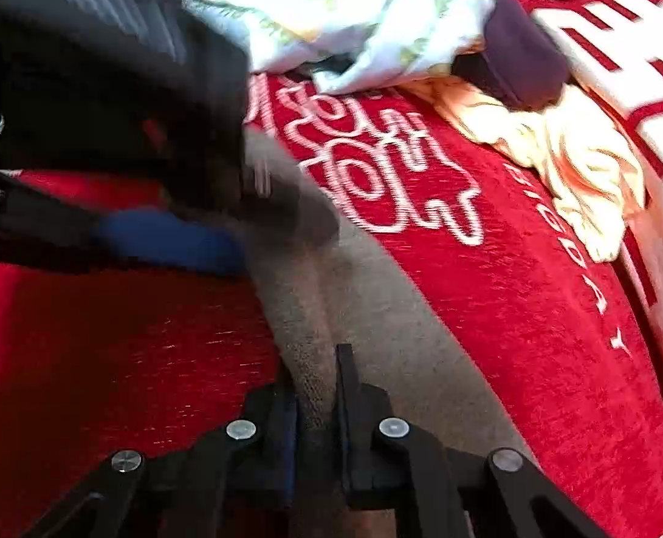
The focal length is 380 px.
sensor-to-point x=24, y=193 distance (metres) = 0.086
measured depth of the red cloth located at x=536, y=334 (metres) = 0.179
the grey garment located at x=384, y=286 z-depth (metres) = 0.159
point x=409, y=87 z distance from camera (metres) = 0.310
